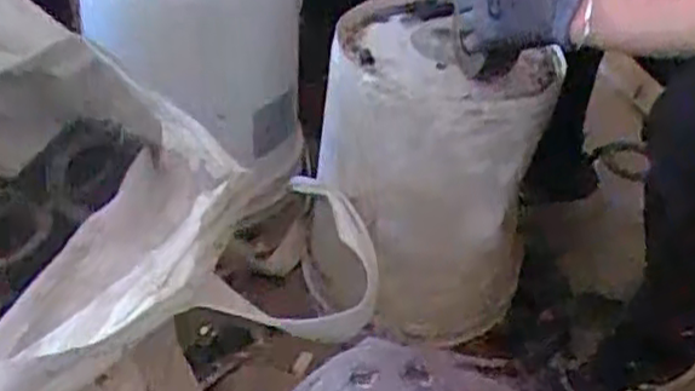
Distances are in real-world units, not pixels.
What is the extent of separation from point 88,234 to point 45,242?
24.7cm

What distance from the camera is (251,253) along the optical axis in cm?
120.3

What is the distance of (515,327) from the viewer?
3.566 ft

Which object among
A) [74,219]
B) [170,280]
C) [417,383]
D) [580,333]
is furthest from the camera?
[580,333]

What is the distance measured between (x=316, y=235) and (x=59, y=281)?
0.54 m

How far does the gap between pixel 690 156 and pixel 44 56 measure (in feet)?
2.17

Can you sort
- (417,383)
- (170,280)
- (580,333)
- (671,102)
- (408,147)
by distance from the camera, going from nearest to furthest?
(417,383) < (170,280) < (671,102) < (408,147) < (580,333)

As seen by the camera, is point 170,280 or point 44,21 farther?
point 44,21

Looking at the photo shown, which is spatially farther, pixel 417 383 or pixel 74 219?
pixel 74 219

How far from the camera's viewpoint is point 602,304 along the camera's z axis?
1125 millimetres

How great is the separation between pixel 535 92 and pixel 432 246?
0.681 feet

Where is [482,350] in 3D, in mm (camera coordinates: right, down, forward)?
(174, 200, 1082)

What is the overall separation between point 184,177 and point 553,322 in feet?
1.74

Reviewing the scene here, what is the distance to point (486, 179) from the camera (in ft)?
3.03

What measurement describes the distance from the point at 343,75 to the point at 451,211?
19.2 cm

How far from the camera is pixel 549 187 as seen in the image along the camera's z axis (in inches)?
47.48

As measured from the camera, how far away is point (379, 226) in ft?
3.16

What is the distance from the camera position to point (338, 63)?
36.84 inches

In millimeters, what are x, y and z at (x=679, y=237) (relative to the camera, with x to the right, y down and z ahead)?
(356, 46, 912)

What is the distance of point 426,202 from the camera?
942mm

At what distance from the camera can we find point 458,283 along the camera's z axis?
100.9 centimetres

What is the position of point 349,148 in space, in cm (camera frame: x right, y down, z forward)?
(0.2, -5.0, 90.9)

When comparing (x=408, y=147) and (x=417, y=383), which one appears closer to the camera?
(x=417, y=383)
